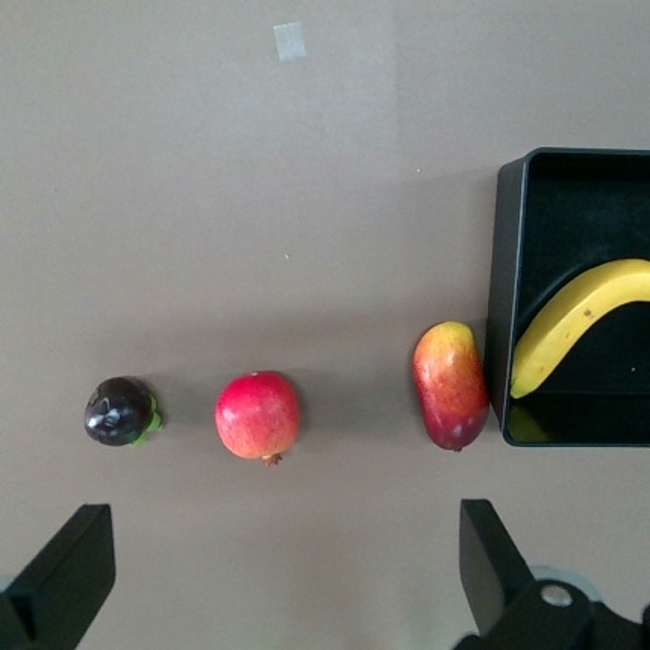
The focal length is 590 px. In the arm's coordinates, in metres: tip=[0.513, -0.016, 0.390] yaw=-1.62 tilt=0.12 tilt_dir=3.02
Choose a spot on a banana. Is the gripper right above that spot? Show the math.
Banana: at (611, 285)
Spot straight below the gripper: (320, 274)
Gap right in the image ≈ 0.260 m
Gap up in the image ≈ -0.008 m
Image right, in the arm's axes = (cos(yaw), sin(yaw)) = (cos(-1.62), sin(-1.62)) = (-0.049, -0.999)
Image up, in the arm's axes = (-sin(yaw), cos(yaw)) = (0.999, -0.049)
Move = gap right × image right + gap up × image up = 0.260 × (-0.049, -0.999) + (-0.008) × (0.999, -0.049) = (-0.021, -0.259) m
Target = tip + move = (0.513, -0.016) + (-0.021, -0.259) = (0.492, -0.275) m
Length of the move = √((-0.021)² + (-0.259)²) = 0.260 m
Lined up (within 0.02 m)? 0.260 ≥ 0.02, so no
